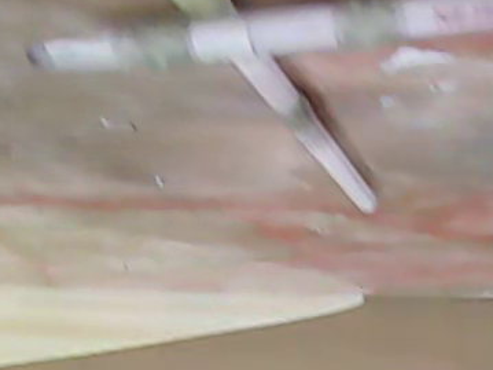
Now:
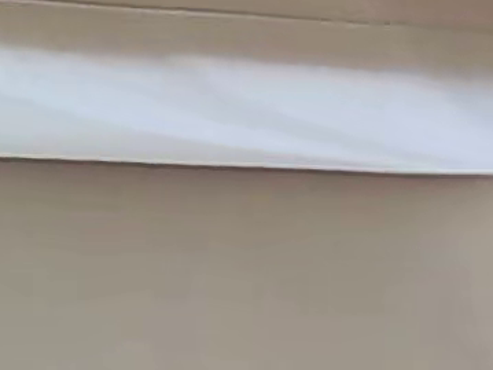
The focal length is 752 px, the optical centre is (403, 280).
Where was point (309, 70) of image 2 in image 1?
out of view
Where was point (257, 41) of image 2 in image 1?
out of view
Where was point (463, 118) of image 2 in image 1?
out of view
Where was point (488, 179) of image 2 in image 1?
out of view
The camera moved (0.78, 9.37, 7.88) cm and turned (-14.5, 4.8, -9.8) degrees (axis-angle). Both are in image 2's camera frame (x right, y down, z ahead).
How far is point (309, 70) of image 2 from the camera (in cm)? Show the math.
In image 1: out of view, so can't triangulate
Depth by eye ≈ 40.7 cm
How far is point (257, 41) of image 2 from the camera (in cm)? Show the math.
In image 1: out of view, so can't triangulate
Depth by eye ≈ 39.8 cm
